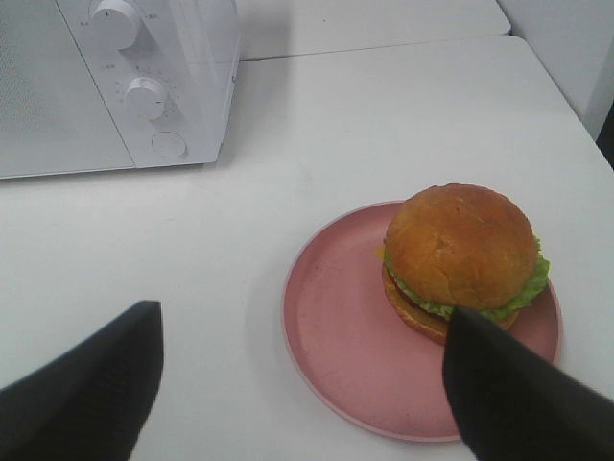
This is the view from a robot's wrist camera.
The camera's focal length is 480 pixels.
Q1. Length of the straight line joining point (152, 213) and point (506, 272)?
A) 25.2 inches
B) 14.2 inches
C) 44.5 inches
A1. B)

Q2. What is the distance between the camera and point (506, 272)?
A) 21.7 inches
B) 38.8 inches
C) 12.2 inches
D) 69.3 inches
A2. C)

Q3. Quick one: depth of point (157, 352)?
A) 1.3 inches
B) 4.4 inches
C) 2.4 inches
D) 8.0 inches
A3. B)

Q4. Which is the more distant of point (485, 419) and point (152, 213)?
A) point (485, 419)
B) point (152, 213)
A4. B)

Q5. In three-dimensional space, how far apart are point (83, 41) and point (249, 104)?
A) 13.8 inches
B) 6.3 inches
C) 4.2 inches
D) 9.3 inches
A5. D)

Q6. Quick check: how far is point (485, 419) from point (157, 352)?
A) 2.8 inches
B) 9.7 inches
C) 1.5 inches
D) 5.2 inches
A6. A)

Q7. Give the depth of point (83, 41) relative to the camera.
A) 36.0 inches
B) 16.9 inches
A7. B)

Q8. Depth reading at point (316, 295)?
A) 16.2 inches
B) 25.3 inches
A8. A)

